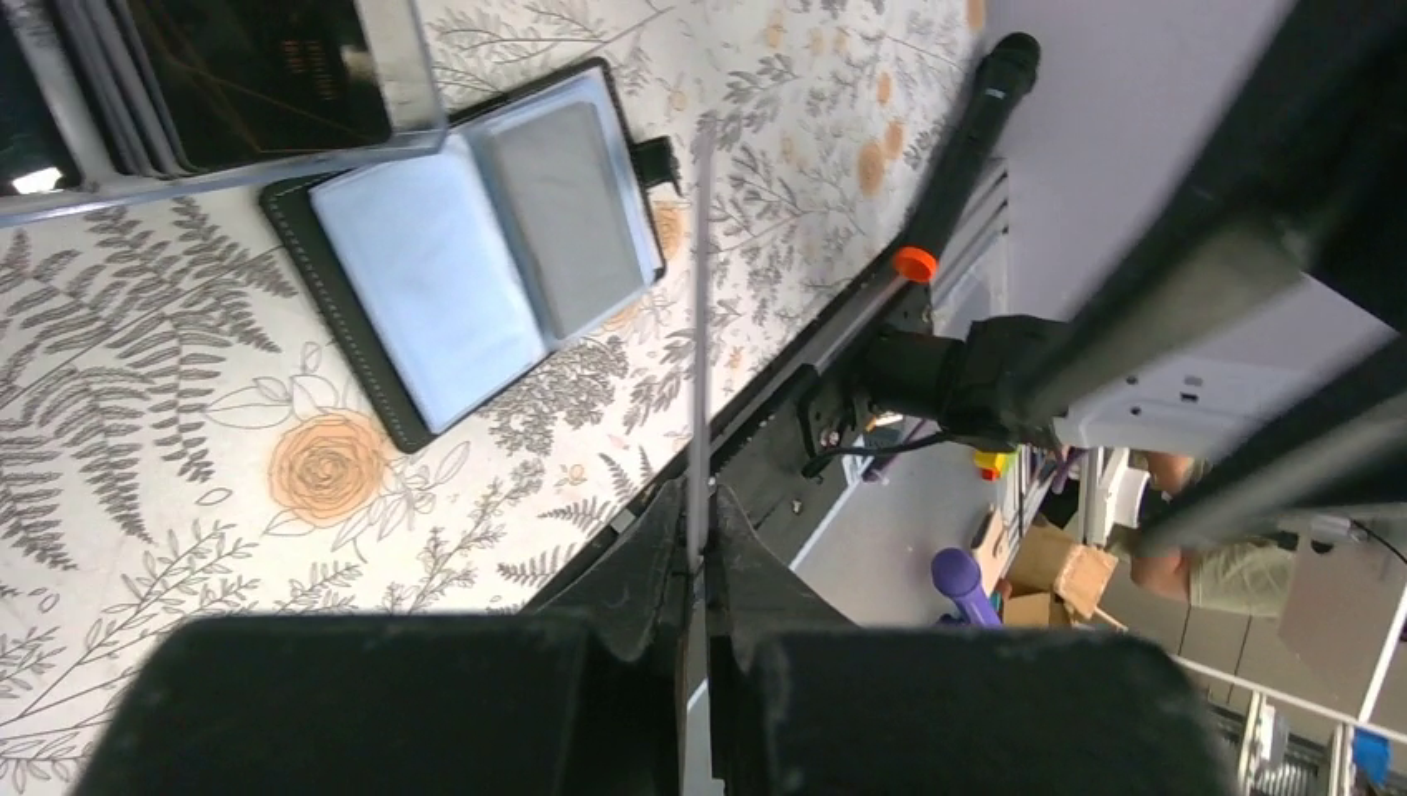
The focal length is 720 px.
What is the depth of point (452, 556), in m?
0.297
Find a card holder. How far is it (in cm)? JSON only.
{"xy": [286, 199], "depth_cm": 21.9}
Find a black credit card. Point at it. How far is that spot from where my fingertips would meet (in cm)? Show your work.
Where the fingertips would meet: pixel (696, 495), depth ≈ 14.9 cm
Black credit card: pixel (261, 62), depth ≈ 17.8 cm
Ahead = object depth − fingertip depth = 17.8 − 14.9 = 2.9 cm
Right of the fingertips ≈ -11.0 cm
Down from the fingertips ≈ -10.6 cm
Distance = √(ahead² + right² + down²) = √(2.9² + (-11.0)² + (-10.6)²) = 15.5 cm
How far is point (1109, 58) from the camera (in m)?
0.615
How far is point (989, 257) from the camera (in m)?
0.729
